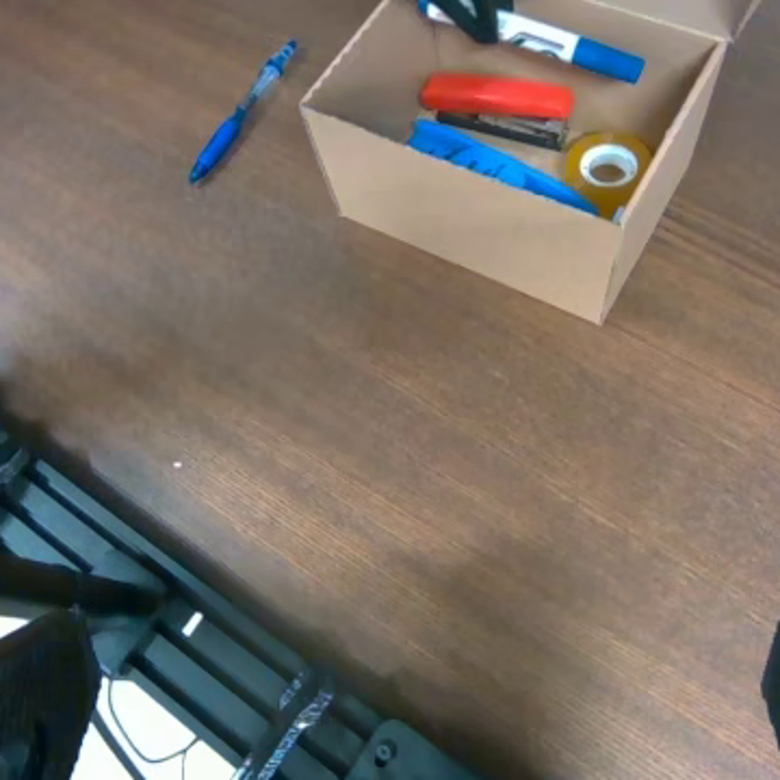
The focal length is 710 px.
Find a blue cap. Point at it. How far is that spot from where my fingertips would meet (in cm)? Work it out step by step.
Where the fingertips would meet: at (432, 645), depth ≈ 9.5 cm
Blue cap: at (596, 57), depth ≈ 40.5 cm
Ahead = object depth - fingertip depth = 40.5 - 9.5 = 31.0 cm
Right of the fingertips ≈ 9.5 cm
Down from the fingertips ≈ -22.6 cm
Distance = sqrt(ahead^2 + right^2 + down^2) = sqrt(31.0^2 + 9.5^2 + (-22.6)^2) = 39.5 cm
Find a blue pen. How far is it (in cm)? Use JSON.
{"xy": [215, 150], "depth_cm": 50.5}
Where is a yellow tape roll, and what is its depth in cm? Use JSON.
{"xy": [605, 159], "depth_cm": 45.8}
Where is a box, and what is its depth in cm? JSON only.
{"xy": [557, 252], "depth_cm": 37.9}
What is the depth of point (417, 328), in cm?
44.1
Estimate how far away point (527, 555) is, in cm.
38.0
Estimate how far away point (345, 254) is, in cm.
46.8
